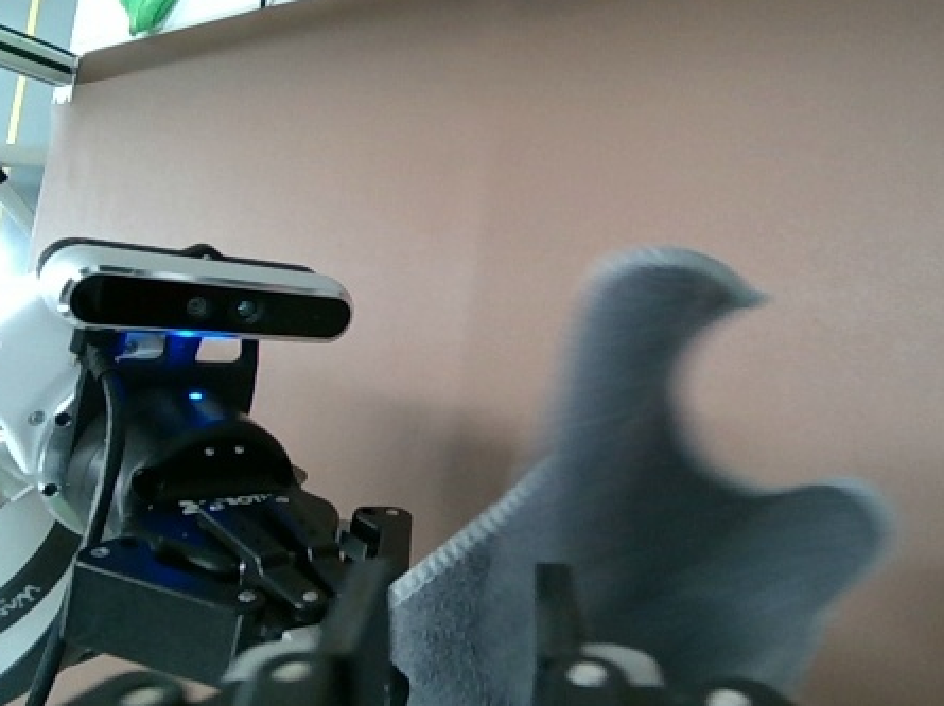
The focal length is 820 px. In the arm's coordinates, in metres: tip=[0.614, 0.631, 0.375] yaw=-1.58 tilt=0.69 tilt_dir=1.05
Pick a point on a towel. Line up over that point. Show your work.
Towel: pixel (682, 503)
Where the gripper would land: (602, 581)
Error right in the image ~ 0.020 m
Error up in the image ~ 0.019 m
Image right, in the arm's axes = (cos(yaw), sin(yaw)) = (cos(-1.58), sin(-1.58)) = (-0.009, -1.000)
Image up, in the arm's axes = (-sin(yaw), cos(yaw)) = (1.000, -0.009)
Move = error right * image right + error up * image up = 0.020 * (-0.009, -1.000) + 0.019 * (1.000, -0.009) = (0.019, -0.020) m
Target = tip + move = (0.614, 0.631) + (0.019, -0.020) = (0.633, 0.611) m
Distance to move = sqrt(0.019**2 + (-0.020)**2) = 0.028 m
Already lined up (within 0.02 m)? 0.028 >= 0.02, so no
